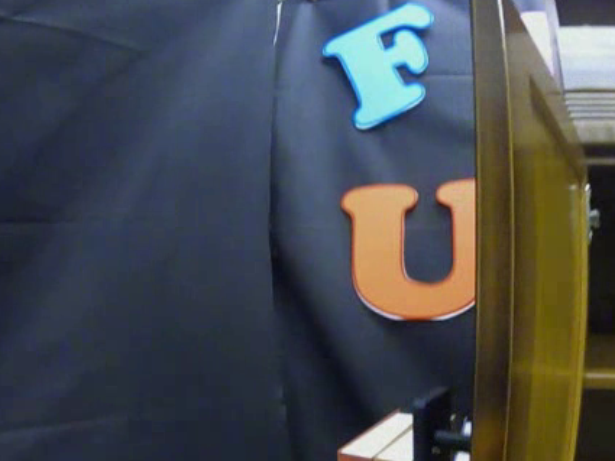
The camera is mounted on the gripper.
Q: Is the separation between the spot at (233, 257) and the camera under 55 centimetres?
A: no
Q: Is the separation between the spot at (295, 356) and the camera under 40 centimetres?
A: no
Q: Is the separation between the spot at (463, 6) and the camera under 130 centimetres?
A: yes
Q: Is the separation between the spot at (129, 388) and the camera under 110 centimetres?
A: yes
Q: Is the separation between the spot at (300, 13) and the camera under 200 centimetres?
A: yes
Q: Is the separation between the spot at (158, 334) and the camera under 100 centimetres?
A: yes
